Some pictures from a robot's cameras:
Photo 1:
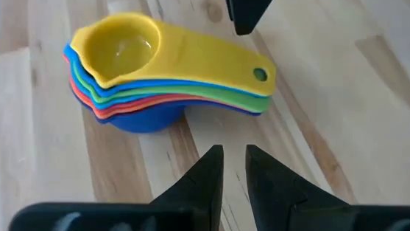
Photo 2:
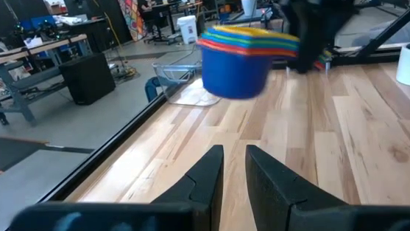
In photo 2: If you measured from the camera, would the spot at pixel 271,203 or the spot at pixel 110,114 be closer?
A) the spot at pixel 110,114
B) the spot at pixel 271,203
B
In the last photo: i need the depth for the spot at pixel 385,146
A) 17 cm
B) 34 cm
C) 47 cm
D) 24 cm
B
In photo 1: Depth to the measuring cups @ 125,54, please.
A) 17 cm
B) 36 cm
A
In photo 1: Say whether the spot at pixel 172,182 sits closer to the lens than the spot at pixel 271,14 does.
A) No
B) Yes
B
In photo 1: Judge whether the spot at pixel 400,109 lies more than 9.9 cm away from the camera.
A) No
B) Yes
B
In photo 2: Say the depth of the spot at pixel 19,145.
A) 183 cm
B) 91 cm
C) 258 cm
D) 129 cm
C
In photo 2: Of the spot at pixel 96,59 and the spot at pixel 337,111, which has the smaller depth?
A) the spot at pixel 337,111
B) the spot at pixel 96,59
A
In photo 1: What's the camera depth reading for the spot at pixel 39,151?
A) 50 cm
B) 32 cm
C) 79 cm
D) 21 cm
D
